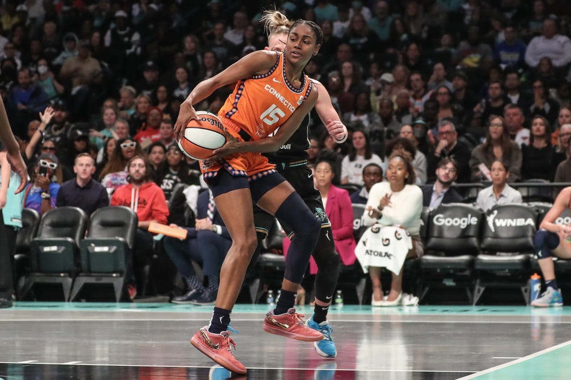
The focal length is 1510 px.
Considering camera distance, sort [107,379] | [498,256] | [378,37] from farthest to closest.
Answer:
1. [378,37]
2. [498,256]
3. [107,379]

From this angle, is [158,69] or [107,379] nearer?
[107,379]

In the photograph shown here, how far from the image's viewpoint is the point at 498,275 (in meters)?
16.2

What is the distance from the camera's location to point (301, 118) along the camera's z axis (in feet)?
27.6

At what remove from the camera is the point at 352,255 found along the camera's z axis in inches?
642

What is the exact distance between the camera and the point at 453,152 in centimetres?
1869

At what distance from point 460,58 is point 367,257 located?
855cm

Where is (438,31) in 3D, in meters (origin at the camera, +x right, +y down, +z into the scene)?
(2.53, -2.62, 24.93)

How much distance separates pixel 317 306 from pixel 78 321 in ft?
13.6

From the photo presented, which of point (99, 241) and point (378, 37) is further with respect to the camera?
point (378, 37)

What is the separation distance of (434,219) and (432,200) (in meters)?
0.73

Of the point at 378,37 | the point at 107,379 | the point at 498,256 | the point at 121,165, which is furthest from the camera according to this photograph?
the point at 378,37

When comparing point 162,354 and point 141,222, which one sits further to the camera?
point 141,222

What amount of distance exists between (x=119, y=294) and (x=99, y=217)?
1073 mm

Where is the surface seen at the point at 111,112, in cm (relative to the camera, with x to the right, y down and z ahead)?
(-257, -115, 2238)

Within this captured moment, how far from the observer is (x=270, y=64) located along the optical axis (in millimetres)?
8167

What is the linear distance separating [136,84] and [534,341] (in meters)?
17.3

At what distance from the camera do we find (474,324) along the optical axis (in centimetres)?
1212

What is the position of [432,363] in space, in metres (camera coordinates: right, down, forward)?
(0.79, 0.93, 8.11)

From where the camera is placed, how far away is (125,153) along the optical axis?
18940mm

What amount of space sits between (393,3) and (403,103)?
5503mm

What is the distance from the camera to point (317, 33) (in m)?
8.29

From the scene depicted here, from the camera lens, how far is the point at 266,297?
17.3 m
